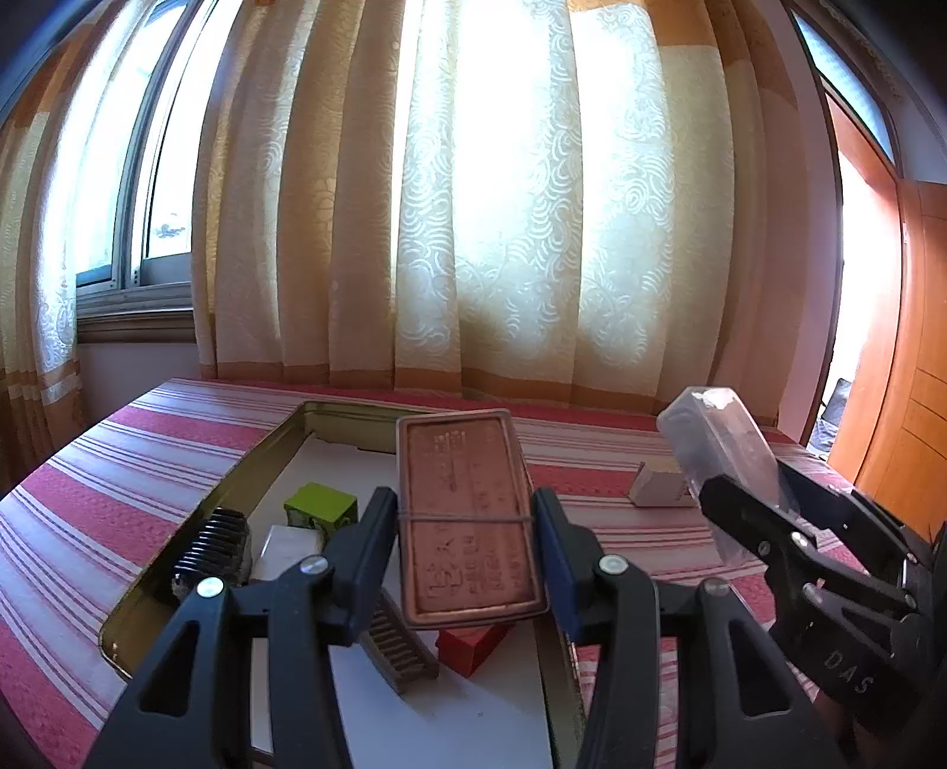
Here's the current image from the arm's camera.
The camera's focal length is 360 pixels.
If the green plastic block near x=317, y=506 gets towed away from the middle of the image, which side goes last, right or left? right
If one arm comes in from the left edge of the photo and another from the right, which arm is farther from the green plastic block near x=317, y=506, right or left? right
